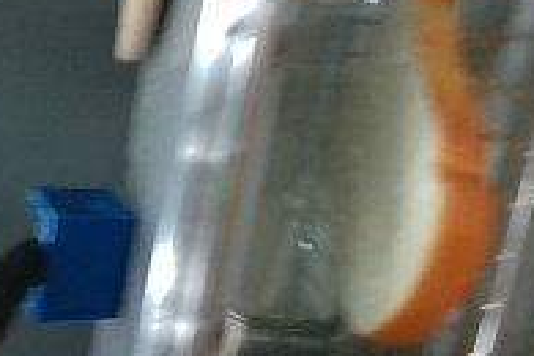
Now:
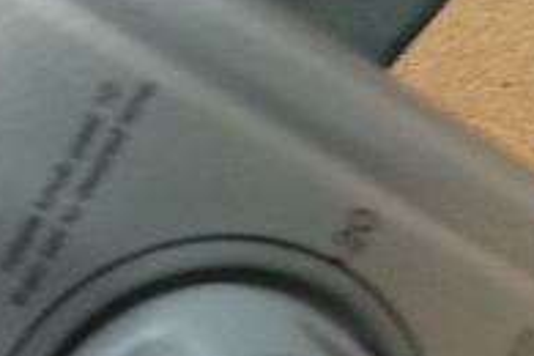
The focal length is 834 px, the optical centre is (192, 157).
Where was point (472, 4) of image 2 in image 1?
out of view
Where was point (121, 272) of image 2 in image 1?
out of view
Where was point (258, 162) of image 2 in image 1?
out of view
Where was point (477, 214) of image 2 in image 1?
out of view
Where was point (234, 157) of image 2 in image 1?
out of view
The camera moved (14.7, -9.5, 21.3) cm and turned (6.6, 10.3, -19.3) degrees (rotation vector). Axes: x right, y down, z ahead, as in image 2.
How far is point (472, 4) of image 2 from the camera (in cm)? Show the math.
Match in image 1: out of view, so can't triangulate
Estimated depth ≈ 30.5 cm
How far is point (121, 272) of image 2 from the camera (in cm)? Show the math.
Match in image 1: out of view, so can't triangulate
Estimated depth ≈ 7.2 cm
